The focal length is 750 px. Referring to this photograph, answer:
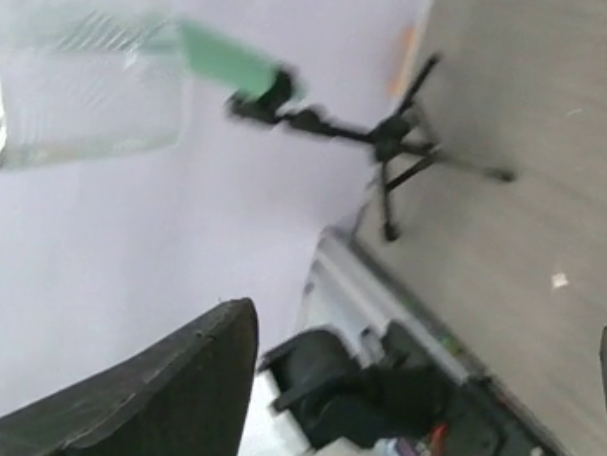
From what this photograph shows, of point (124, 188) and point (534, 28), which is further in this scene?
point (124, 188)

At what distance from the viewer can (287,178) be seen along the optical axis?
884 mm

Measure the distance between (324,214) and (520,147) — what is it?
14.08 inches

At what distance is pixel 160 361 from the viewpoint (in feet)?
0.37

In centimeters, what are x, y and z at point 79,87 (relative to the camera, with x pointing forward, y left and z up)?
(30.8, 8.4, 5.4)

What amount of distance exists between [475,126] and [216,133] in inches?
11.84

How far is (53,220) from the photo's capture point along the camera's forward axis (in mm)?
814

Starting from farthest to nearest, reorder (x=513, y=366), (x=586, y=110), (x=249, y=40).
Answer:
(x=249, y=40) → (x=513, y=366) → (x=586, y=110)

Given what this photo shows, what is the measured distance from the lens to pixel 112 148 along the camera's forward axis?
1.069ft

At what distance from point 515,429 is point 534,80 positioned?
27.6 centimetres

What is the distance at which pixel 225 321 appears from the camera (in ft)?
0.44

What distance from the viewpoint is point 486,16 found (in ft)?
2.19

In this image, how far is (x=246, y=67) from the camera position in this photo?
55.7cm

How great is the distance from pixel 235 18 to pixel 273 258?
0.920 ft

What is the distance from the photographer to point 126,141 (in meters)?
0.33

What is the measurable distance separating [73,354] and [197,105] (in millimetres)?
305

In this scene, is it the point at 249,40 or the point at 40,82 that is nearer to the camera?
the point at 40,82

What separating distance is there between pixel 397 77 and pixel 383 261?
233mm

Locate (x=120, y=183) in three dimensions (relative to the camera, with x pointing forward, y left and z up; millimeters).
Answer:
(824, 183, 46)

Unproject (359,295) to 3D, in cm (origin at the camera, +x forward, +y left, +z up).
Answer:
(81.8, -6.3, -7.2)

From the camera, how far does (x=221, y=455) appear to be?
129 mm

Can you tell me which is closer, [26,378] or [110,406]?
[110,406]

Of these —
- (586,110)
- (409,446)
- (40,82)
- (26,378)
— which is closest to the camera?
(40,82)
